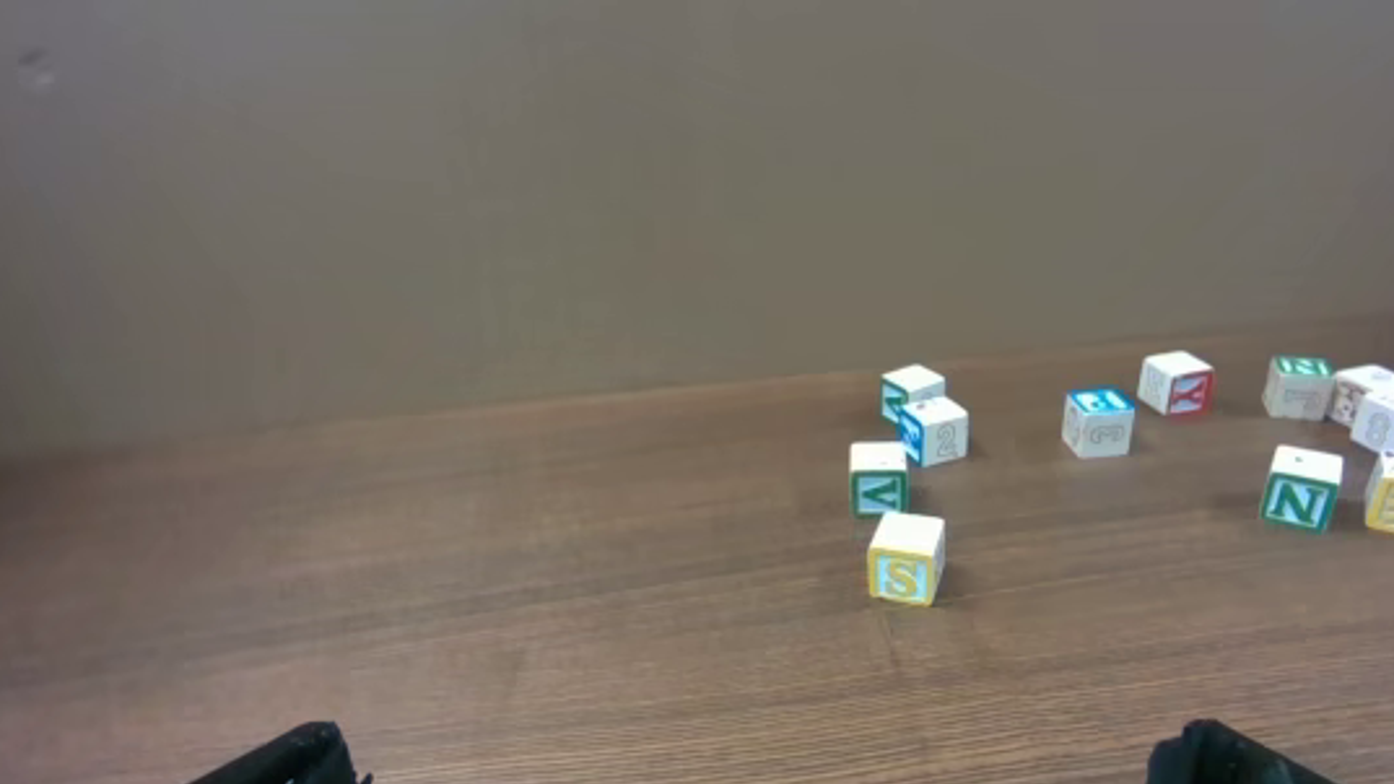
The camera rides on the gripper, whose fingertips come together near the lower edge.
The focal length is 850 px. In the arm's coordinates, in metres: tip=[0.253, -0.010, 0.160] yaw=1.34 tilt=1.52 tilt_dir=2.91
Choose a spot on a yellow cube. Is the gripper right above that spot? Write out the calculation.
Yellow cube: pixel (904, 551)
Going straight down, the gripper lands: below the image
Error right in the image ≈ 0.053 m
Error up in the image ≈ 0.245 m
Image right, in the arm's axes = (cos(yaw), sin(yaw)) = (cos(1.34), sin(1.34)) = (0.229, 0.973)
Image up, in the arm's axes = (-sin(yaw), cos(yaw)) = (-0.973, 0.229)
Move = error right * image right + error up * image up = 0.053 * (0.229, 0.973) + 0.245 * (-0.973, 0.229) = (-0.226, 0.108) m
New position = tip + move = (0.253, -0.010) + (-0.226, 0.108) = (0.027, 0.098) m
Distance to move = sqrt((-0.226)^2 + 0.108^2) = 0.250 m
Lined up (within 0.02 m)? 0.250 >= 0.02, so no
